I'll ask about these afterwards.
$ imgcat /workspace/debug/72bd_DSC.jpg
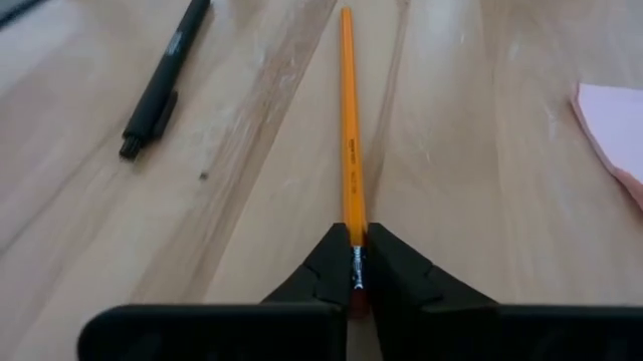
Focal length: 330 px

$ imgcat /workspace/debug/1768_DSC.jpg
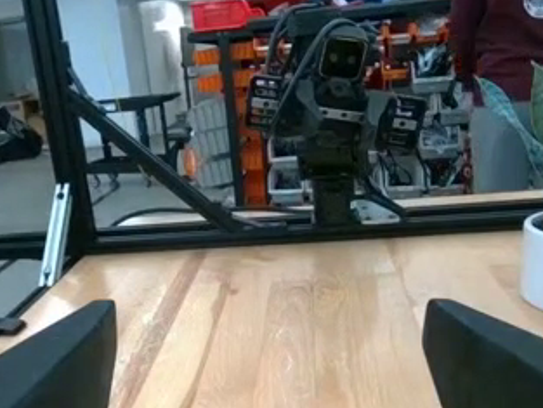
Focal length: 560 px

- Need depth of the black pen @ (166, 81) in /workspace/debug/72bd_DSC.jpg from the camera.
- 15cm
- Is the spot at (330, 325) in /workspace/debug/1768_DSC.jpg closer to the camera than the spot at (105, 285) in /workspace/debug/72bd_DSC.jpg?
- No
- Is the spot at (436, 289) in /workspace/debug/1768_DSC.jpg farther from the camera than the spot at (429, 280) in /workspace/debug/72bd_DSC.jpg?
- Yes
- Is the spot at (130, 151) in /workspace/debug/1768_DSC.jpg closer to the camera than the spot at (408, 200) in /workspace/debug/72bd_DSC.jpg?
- No
